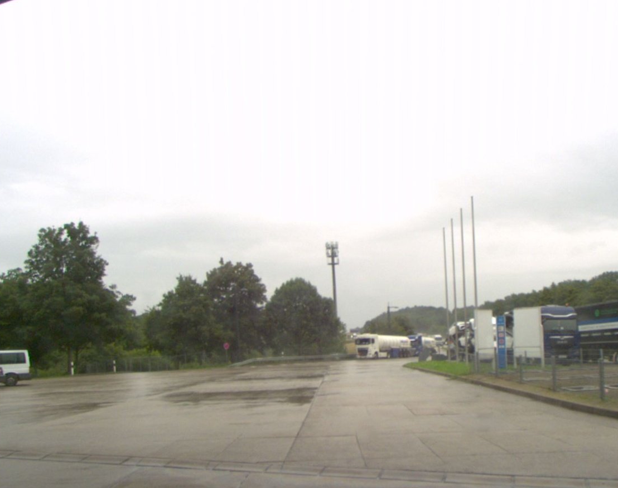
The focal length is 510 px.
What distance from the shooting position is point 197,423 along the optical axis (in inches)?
446

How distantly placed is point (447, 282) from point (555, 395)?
23.8 metres

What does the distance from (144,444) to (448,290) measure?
30.1 m

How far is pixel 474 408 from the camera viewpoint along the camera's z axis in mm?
12194

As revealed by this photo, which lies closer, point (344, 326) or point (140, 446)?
point (140, 446)

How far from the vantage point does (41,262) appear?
45713mm

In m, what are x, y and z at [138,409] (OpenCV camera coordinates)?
(-5.02, 4.85, 14.66)

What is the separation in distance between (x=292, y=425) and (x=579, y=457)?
587 centimetres

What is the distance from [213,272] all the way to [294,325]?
12.0m

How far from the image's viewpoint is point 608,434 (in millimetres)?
8039

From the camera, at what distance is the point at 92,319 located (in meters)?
44.2

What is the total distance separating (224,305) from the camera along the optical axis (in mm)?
59218

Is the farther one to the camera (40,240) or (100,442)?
(40,240)

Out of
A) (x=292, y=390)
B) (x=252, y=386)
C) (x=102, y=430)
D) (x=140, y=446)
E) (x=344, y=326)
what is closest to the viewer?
(x=140, y=446)

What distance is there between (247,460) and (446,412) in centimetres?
611

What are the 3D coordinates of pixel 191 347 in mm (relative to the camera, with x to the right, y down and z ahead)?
(-12943, 11372, 55672)

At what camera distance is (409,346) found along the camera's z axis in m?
77.0

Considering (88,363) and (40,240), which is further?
(88,363)

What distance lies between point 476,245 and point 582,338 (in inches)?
333

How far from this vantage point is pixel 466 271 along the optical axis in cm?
3115

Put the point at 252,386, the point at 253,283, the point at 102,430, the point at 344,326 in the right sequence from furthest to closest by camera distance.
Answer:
the point at 344,326
the point at 253,283
the point at 252,386
the point at 102,430

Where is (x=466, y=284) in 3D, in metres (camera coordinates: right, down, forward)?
(9.74, 2.48, 31.00)

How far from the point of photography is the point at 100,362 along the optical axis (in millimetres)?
58047
